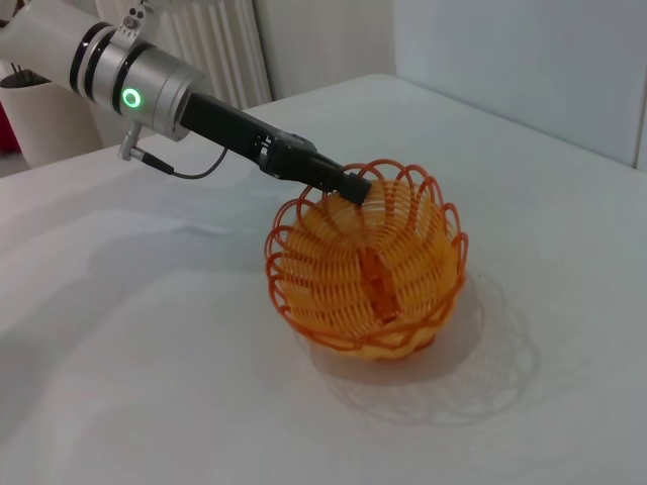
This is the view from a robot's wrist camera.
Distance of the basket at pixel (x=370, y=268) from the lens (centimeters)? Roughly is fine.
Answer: 42
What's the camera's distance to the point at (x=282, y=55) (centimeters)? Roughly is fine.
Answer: 173
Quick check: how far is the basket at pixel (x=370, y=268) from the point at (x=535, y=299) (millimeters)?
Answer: 110
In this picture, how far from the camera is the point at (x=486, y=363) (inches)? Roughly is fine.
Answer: 14
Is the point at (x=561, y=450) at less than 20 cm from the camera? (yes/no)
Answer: No
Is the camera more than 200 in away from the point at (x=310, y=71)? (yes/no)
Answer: No
